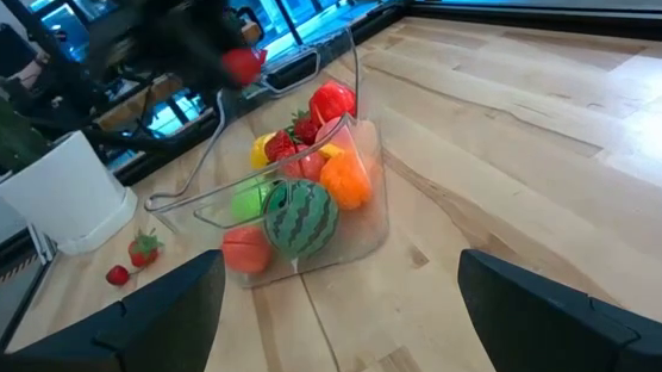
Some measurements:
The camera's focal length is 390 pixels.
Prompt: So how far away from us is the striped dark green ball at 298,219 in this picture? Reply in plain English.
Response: The camera is separated from the striped dark green ball at 298,219 by 28.7 cm.

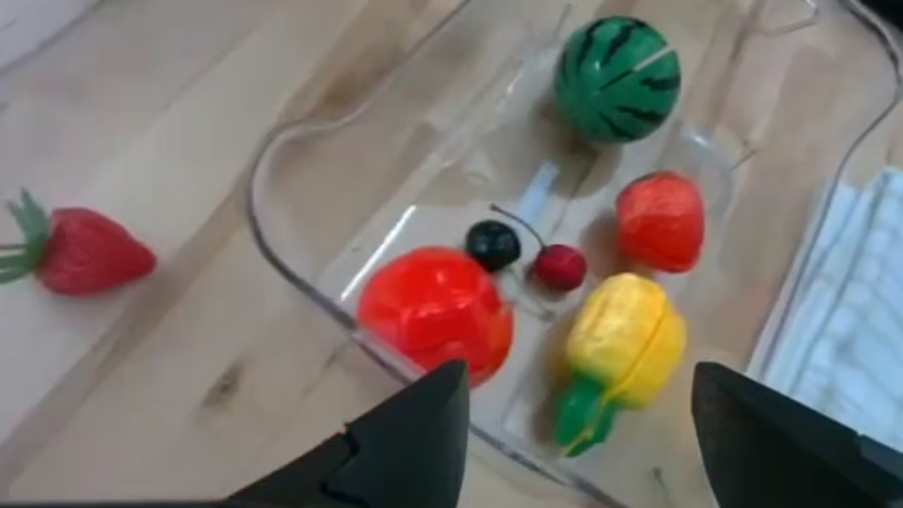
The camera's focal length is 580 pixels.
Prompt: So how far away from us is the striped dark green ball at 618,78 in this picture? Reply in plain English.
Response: The camera is separated from the striped dark green ball at 618,78 by 27.5 cm.

